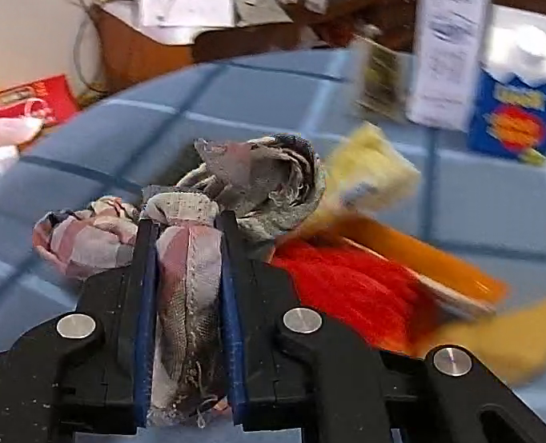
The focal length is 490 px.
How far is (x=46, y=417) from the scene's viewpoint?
58 millimetres

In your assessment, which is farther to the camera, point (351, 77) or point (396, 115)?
point (351, 77)

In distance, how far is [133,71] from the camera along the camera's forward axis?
1387 millimetres

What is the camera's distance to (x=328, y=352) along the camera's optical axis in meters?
0.077

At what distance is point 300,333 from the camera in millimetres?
81

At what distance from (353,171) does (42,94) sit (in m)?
1.206

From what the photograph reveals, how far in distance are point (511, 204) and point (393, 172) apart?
0.483 ft

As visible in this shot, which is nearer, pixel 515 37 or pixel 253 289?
pixel 253 289

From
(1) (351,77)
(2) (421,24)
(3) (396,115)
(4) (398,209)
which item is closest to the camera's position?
(4) (398,209)

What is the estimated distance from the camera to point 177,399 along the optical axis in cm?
10.0

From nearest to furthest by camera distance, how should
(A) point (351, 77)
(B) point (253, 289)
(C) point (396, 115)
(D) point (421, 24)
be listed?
(B) point (253, 289), (D) point (421, 24), (C) point (396, 115), (A) point (351, 77)

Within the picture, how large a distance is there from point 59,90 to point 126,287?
1309 mm

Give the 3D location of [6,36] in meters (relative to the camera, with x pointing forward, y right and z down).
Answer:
(1.238, -0.786, -0.531)

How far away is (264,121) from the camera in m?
0.405

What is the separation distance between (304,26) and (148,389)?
5.373 ft

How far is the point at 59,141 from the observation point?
0.360 meters

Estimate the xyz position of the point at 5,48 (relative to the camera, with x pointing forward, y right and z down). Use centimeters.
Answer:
(125.2, -79.5, -49.7)

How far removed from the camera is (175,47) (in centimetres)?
120.6

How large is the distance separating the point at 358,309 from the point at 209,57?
1.163 metres

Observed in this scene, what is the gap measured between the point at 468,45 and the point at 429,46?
0.109 feet

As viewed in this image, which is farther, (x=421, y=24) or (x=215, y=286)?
(x=421, y=24)

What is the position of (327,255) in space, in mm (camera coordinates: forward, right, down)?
(232, 25, 16)

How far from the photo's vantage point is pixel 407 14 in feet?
6.596
